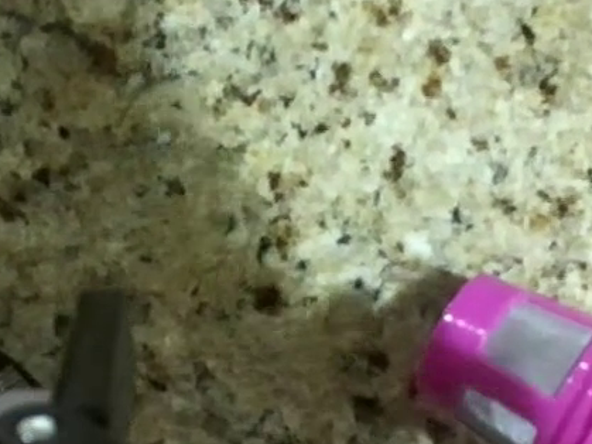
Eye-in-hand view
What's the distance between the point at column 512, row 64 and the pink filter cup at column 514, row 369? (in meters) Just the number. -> 0.081
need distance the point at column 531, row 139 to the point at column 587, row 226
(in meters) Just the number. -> 0.027
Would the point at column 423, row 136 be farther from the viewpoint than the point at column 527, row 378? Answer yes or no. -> Yes
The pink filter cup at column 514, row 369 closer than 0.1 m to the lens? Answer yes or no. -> No
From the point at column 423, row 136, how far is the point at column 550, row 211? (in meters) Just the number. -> 0.038
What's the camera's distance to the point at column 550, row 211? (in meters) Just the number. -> 0.277
